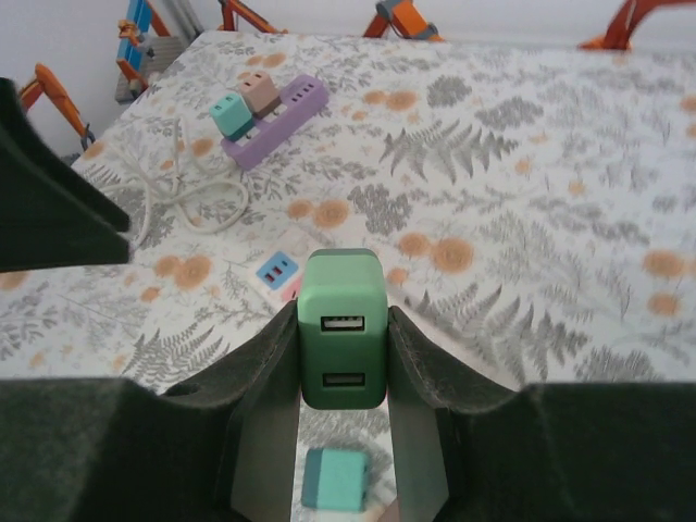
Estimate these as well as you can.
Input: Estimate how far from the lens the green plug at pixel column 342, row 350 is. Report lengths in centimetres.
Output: 12.2 centimetres
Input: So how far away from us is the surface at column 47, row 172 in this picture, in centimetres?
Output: 29.6 centimetres
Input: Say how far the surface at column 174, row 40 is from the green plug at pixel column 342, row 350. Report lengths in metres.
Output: 0.941 metres
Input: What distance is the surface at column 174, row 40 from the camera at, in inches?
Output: 33.8 inches
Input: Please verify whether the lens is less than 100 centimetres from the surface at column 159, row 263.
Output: yes
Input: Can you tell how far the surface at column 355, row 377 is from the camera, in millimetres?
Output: 127 millimetres
